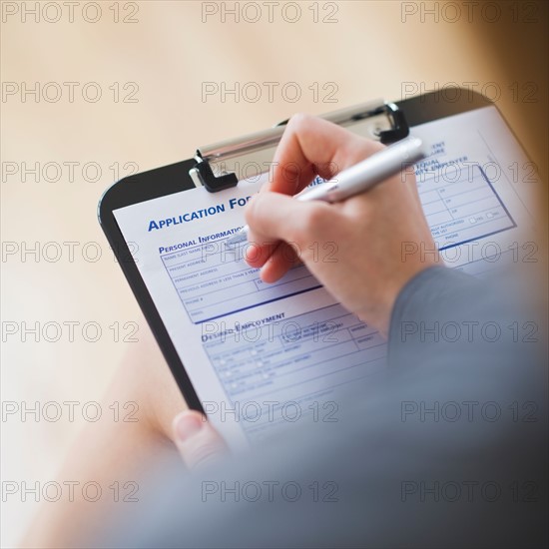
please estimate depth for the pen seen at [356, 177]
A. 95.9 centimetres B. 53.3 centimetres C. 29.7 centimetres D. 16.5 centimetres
B.
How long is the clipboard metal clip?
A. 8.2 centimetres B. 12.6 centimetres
B.
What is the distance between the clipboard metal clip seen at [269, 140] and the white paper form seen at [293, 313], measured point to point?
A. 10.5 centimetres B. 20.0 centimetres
A.
